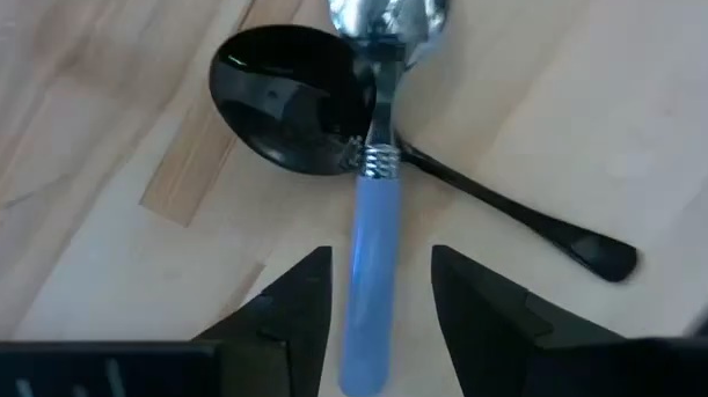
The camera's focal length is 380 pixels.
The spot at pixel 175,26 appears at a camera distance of 10.1 centimeters.
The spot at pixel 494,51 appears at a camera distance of 11.9 centimeters.
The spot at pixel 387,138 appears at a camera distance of 11.4 centimeters.
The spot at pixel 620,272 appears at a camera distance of 15.7 centimeters.
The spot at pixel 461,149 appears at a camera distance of 12.8 centimeters.
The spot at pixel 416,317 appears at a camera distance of 14.6 centimeters.
